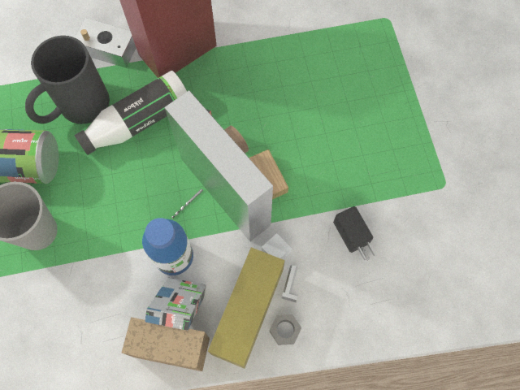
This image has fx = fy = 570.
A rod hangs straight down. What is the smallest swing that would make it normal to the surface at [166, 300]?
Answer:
55°
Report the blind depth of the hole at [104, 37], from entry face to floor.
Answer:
2 cm
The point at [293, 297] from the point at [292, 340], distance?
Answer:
5 cm
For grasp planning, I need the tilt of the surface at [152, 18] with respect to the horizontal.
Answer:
90°
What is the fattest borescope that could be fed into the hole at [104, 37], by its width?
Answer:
2 cm
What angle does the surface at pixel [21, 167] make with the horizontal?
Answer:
47°
